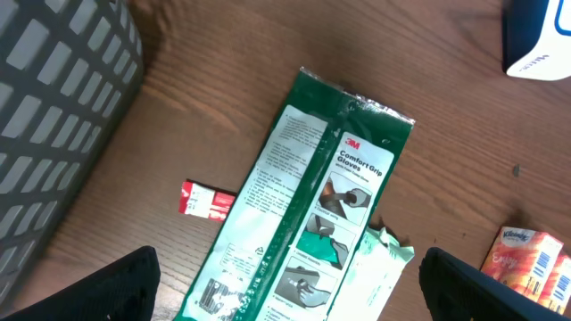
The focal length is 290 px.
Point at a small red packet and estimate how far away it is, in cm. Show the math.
Pixel: (205, 201)
Edge pixels: (181, 196), (229, 208)
Span in the image = sqrt((229 - 181)^2 + (208 - 196)^2) = 49 px
Real span ≈ 5.2 cm
Distance from the camera = focal length * real span / span in the image = 290 * 5.2 / 49 = 30.8 cm
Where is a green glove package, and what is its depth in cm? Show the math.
Pixel: (270, 277)
Edge pixels: (239, 192), (358, 252)
Span in the image = sqrt((358 - 239)^2 + (252 - 192)^2) = 133 px
Real span ≈ 13.4 cm
Distance from the camera = focal length * real span / span in the image = 290 * 13.4 / 133 = 29.2 cm
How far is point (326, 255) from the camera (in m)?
0.286
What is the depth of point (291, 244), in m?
0.288
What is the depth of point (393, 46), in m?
0.359
